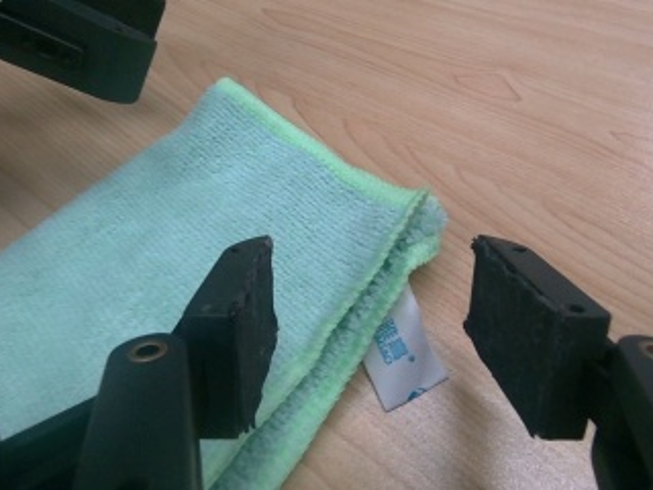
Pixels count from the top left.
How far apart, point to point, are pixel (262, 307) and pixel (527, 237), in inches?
4.0 inches
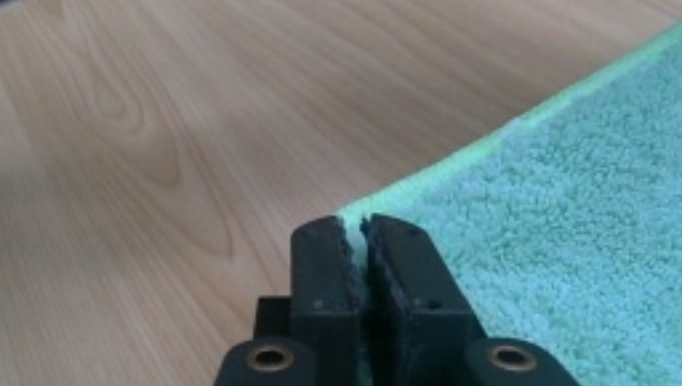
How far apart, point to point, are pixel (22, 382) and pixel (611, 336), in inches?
5.9 inches
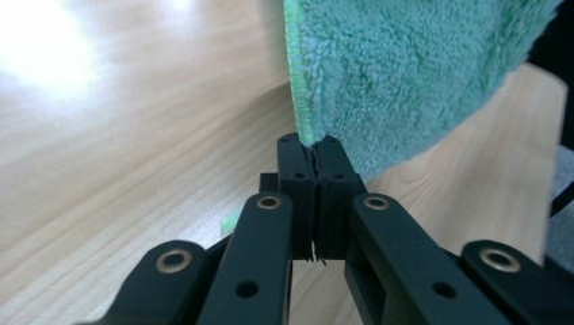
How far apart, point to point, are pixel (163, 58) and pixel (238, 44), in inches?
3.0 inches
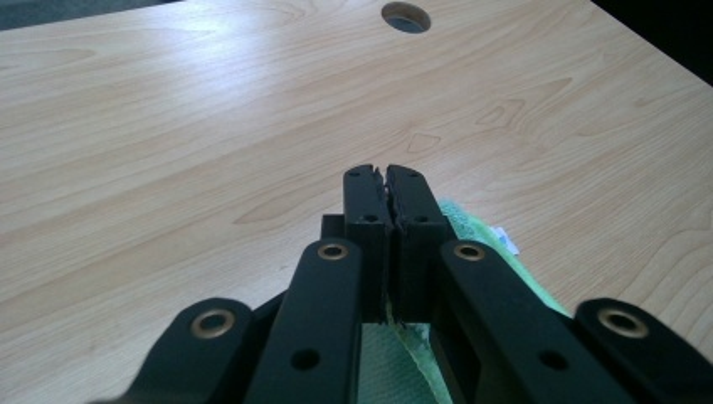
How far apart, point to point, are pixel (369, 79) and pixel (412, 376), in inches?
9.2 inches
